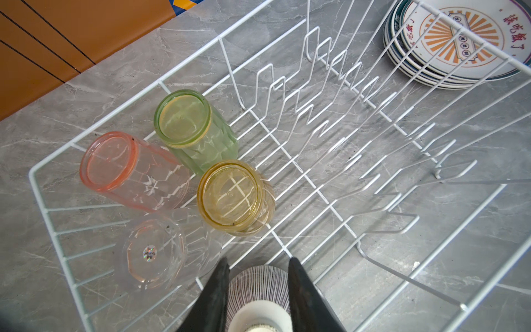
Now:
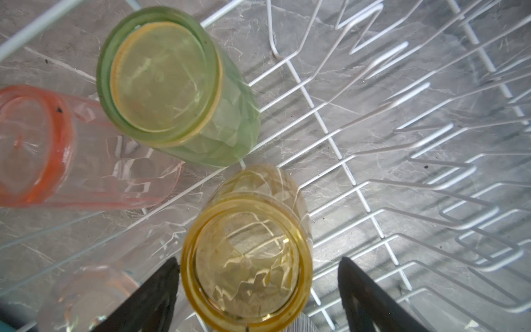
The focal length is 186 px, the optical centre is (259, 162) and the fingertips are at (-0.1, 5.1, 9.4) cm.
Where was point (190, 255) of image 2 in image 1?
[200, 197]
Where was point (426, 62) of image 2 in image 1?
[332, 100]
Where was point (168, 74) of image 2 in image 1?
[184, 119]
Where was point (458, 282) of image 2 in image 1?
[394, 233]
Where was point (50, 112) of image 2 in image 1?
[129, 141]
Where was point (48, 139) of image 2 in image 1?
[127, 155]
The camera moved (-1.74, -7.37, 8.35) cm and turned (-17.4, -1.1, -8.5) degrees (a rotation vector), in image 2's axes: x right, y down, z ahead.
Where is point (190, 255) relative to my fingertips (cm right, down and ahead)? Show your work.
In image 1: (200, 197)
Lens distortion: small
With the camera's turn undone = (200, 197) rotated by (17.4, 1.1, 8.5) degrees = (204, 131)
Parallax in y = 131 − 255 = -124 px
Pixels from centre = 131 − 162 = -31 px
Depth = (focal length × move down − pixels from centre × move ahead) ÷ parallax = (186 × (-7.37) − (-31) × 8.35) ÷ (-124) = (-1370.82 − (-258.85)) ÷ (-124) = -1111.97 ÷ (-124) = 9.0 cm
Right of the camera ≈ -3.3 cm
Down from the camera ≈ 4.2 cm
From the fingertips = (right, down, depth) − fingertips = (-3.3, 4.2, 9.0) − (-0.1, 5.1, 9.4) = (-3.2, -0.9, -0.4) cm
Between the fingers? maybe
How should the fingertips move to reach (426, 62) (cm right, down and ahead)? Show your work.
In image 1: (332, 100)
Lens distortion: small
With the camera's turn undone = (332, 100) rotated by (17.4, 1.1, 8.5) degrees = (363, 42)
Parallax in x = 363 − 426 = -63 px
Pixels from centre = 363 − 259 = 104 px
Depth = (focal length × move right − pixels from centre × move ahead) ÷ parallax = (186 × (-1.74) − 104 × 8.35) ÷ (-63) = (-323.64 − 868.4) ÷ (-63) = -1192.04 ÷ (-63) = 18.9 cm
Right of the camera ≈ 17.1 cm
Down from the camera ≈ -9.5 cm
From the fingertips = (right, down, depth) − fingertips = (17.1, -9.5, 18.9) − (-0.1, 5.1, 9.4) = (17.2, -14.6, 9.5) cm
Between the fingers? no
